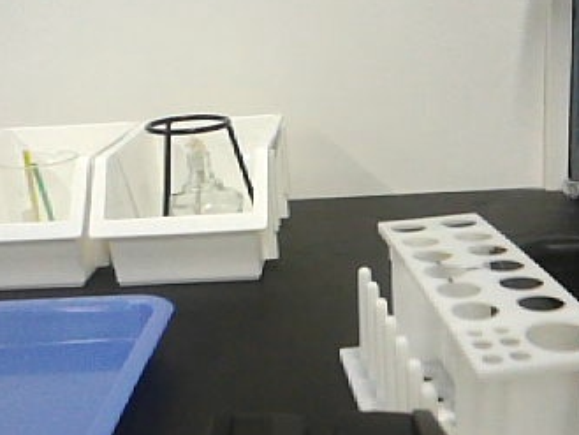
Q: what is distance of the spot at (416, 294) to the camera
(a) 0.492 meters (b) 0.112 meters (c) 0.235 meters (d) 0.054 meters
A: a
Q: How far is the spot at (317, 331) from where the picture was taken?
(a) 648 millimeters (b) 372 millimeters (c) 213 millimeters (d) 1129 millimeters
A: a
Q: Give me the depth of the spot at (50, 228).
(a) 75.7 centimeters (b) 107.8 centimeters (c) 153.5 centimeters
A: a
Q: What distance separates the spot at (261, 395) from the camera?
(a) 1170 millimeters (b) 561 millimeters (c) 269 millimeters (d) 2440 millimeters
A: b
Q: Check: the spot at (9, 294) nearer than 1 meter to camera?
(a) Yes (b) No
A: a
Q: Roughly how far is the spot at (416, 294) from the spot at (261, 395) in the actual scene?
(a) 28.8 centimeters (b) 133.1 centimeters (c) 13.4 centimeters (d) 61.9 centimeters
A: c
